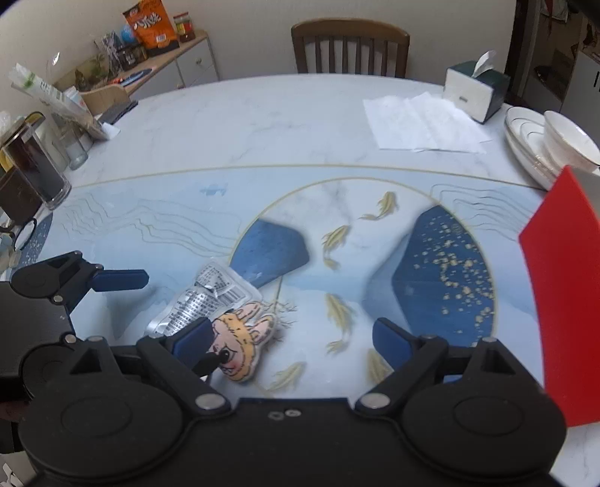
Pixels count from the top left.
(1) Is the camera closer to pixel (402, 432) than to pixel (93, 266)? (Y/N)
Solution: Y.
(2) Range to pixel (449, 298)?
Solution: About 8.4 inches.
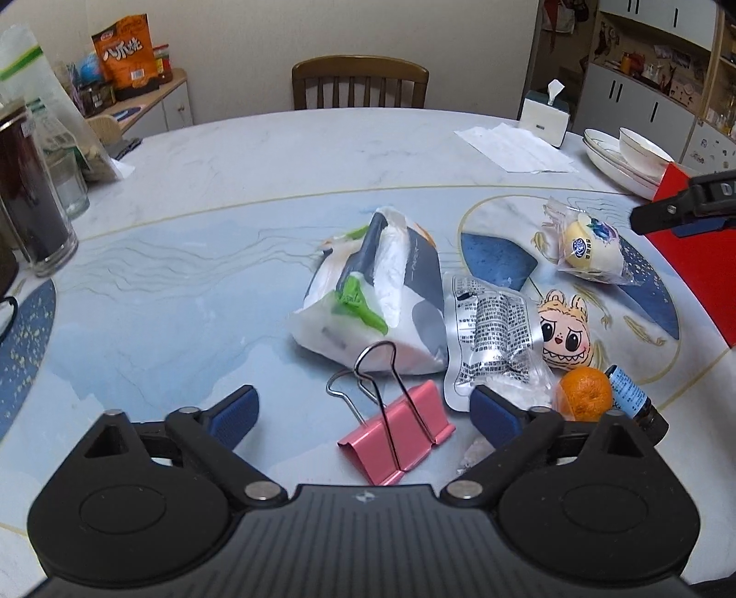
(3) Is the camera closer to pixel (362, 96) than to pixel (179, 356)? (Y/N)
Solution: N.
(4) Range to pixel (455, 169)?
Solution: About 15.3 inches.
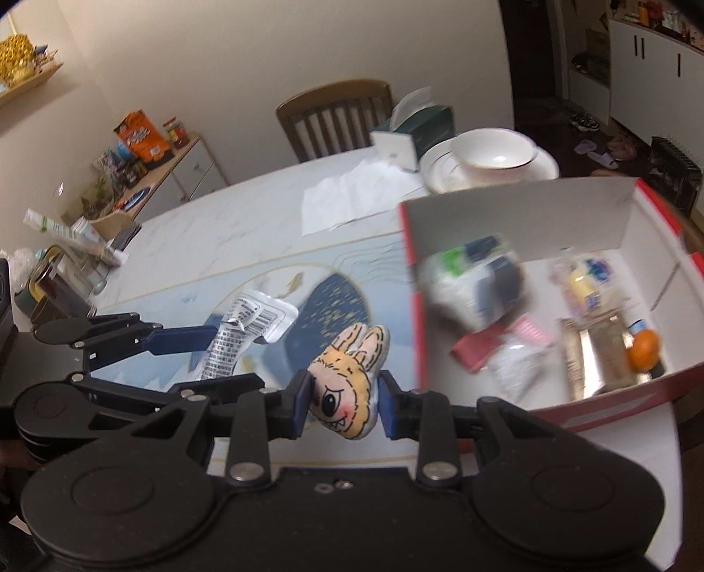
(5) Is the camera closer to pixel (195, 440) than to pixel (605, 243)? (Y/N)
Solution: Y.
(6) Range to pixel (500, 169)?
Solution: About 13.0 inches.
